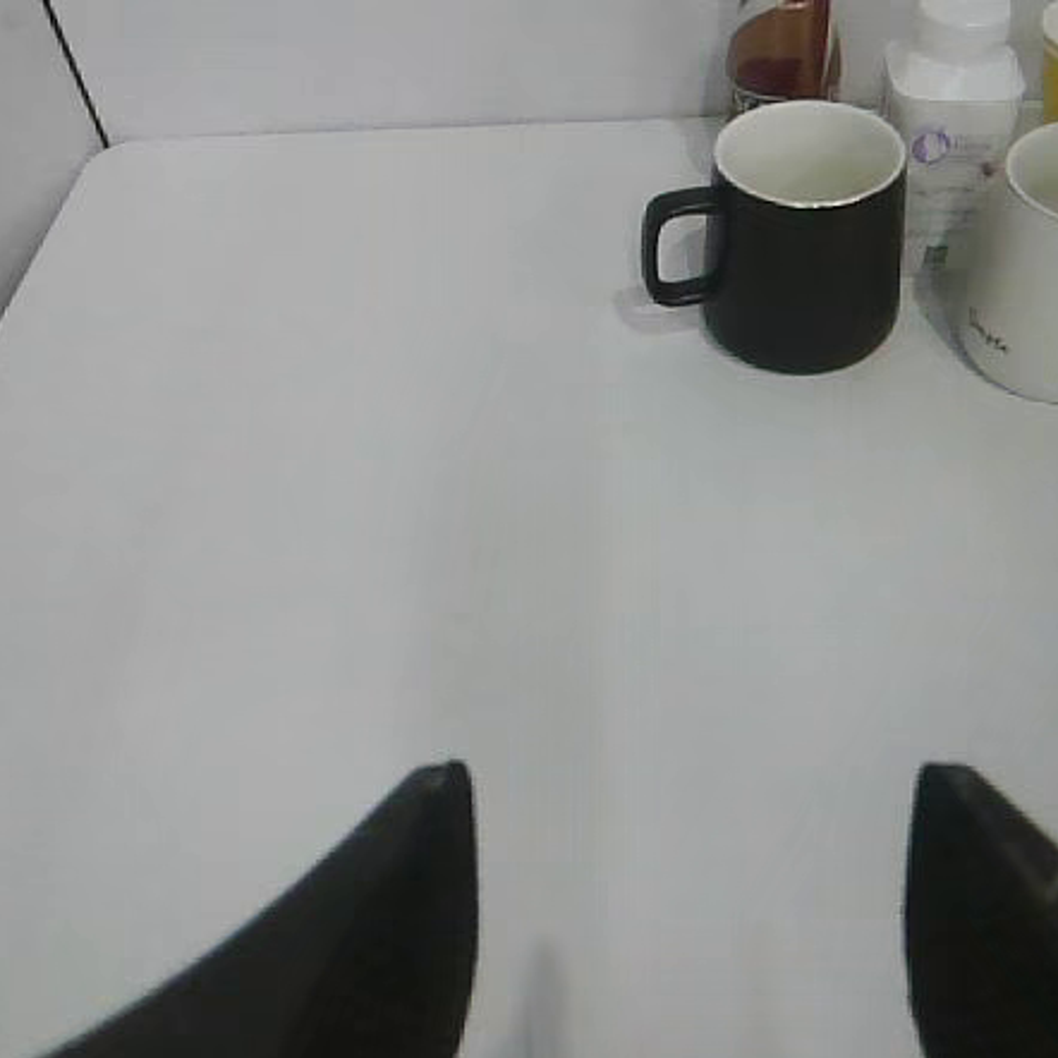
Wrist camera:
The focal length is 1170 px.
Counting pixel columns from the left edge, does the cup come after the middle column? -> yes
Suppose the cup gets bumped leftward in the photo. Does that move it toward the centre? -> yes
